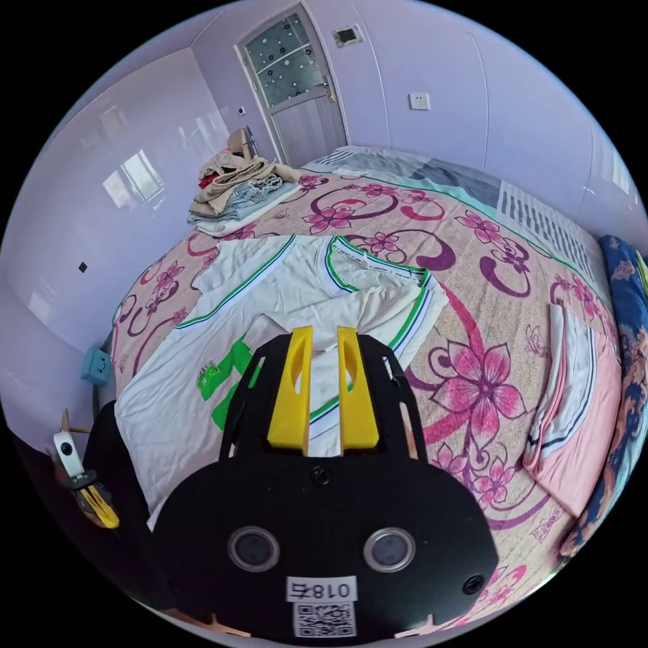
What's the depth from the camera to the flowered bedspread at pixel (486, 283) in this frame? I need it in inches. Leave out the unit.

10.2

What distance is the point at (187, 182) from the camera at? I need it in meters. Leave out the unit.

1.449

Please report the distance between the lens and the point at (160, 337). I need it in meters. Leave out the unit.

0.352

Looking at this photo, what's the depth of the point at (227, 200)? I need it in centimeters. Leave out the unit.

42.8

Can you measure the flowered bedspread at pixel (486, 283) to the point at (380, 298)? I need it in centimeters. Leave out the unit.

20.9

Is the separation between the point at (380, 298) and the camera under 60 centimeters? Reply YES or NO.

YES

